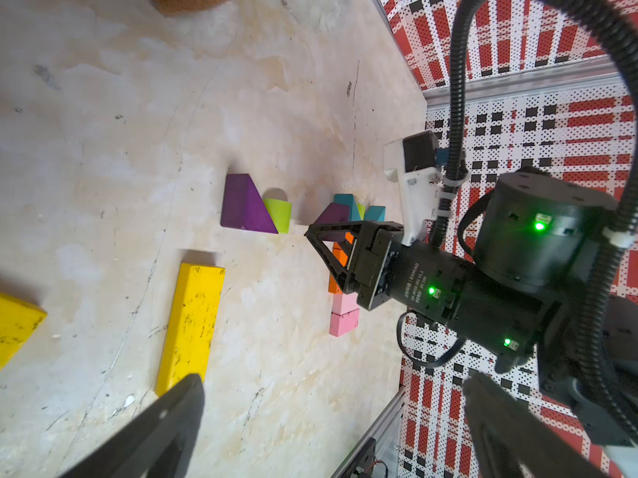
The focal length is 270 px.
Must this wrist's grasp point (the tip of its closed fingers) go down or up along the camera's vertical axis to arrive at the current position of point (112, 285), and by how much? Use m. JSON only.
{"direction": "up", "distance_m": 0.023}

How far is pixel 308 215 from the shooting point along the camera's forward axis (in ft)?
1.054

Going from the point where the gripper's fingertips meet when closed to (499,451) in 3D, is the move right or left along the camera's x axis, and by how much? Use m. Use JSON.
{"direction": "right", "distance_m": 0.048}

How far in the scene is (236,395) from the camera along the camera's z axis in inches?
10.26

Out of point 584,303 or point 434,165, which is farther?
point 434,165

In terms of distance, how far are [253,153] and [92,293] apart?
15.2 centimetres

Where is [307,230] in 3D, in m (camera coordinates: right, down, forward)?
(-0.011, -0.008, 0.293)

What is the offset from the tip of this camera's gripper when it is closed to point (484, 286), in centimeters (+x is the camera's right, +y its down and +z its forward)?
(11.7, -1.7, 9.7)

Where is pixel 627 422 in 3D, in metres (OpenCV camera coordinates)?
(0.170, 0.095, 0.139)

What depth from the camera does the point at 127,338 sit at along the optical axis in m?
0.184

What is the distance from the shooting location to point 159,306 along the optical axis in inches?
7.78

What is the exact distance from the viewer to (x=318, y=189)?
33.3 centimetres

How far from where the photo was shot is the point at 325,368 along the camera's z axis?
0.386 metres

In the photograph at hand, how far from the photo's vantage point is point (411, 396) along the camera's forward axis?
71.1 centimetres

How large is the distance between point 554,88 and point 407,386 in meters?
0.753

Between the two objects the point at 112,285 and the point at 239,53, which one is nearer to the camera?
the point at 112,285

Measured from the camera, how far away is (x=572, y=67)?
522 millimetres

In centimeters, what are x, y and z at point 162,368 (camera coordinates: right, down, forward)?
(-11.0, 8.7, 19.9)

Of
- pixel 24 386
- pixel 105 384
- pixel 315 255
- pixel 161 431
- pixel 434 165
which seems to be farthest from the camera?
pixel 315 255

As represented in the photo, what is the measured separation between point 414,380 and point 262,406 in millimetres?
557

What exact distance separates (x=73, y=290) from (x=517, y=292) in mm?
281

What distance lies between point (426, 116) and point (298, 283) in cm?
61.8

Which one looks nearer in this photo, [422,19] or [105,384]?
[105,384]

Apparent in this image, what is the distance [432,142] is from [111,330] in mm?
265

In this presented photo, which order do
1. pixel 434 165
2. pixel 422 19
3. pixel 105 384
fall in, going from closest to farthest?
pixel 105 384 → pixel 434 165 → pixel 422 19

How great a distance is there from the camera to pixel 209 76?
8.24 inches

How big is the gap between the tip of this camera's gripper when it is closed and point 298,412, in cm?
29.2
